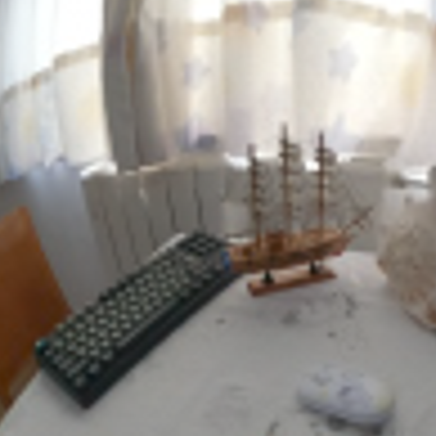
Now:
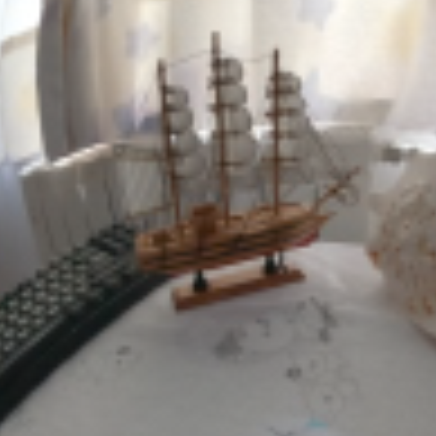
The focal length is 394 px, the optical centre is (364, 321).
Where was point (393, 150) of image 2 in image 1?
[400, 179]
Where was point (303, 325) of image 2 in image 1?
[336, 307]
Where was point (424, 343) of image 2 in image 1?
[409, 321]
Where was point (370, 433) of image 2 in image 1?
[374, 367]
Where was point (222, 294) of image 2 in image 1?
[283, 286]
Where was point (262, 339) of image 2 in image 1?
[311, 315]
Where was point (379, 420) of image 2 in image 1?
[379, 361]
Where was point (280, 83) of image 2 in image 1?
[324, 154]
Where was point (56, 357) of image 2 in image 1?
[172, 324]
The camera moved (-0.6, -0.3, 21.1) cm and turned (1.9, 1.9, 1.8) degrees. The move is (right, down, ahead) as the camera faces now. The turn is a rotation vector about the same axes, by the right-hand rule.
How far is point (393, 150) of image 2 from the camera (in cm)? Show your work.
Match in image 1: (400, 179)
Lens distortion: too large to triangulate
Depth ≈ 56.9 cm
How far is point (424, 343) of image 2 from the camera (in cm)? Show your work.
Match in image 1: (409, 321)
Lens distortion: small
With the camera's turn undone = (409, 321) rotated by (-1.9, -1.9, -1.8) degrees = (396, 333)
Disparity in x = 396 - 424 = -28 px
Pixels from centre = 396 - 364 = 32 px
Depth = (focal length * move right - pixels from centre * move ahead) / disparity = (394 * (-0.6) - 32 * 21.1) / (-28) = (-236.4 - 675.2) / (-28) = -911.6 / (-28) = 32.6 cm
